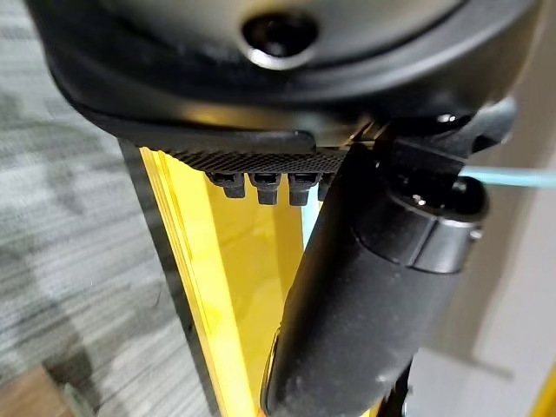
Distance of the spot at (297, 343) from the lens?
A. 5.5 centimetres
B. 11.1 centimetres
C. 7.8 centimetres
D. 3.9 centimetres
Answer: C
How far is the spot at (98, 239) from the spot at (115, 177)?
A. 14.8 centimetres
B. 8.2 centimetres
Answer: A
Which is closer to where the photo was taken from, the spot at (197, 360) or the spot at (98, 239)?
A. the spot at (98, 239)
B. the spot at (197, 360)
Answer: A
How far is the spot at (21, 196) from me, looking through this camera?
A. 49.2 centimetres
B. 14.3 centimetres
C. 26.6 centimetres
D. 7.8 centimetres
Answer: A
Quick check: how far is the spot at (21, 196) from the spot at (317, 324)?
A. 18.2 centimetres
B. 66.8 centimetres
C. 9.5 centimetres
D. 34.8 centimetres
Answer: B
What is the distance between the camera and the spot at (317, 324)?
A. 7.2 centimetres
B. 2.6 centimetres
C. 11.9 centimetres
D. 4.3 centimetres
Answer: A
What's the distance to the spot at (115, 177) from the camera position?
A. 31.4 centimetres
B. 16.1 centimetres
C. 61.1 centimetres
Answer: C
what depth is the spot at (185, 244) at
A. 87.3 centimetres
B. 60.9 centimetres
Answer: B
